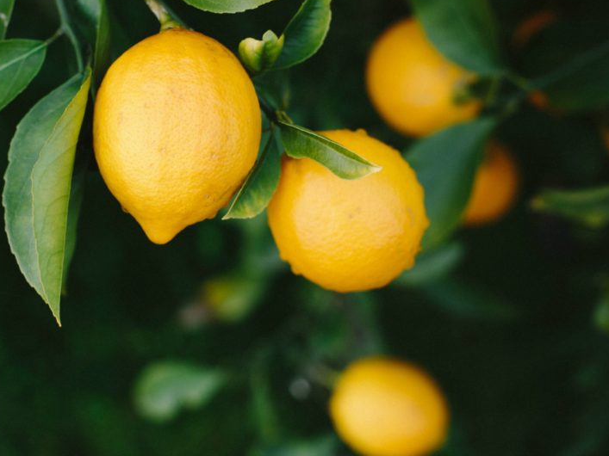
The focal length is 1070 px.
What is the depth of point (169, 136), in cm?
40.2
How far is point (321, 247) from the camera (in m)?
0.454
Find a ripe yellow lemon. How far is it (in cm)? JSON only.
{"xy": [174, 129], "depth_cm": 40.3}
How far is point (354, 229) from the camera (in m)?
0.449
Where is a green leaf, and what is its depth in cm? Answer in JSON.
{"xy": [45, 186], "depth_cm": 39.2}
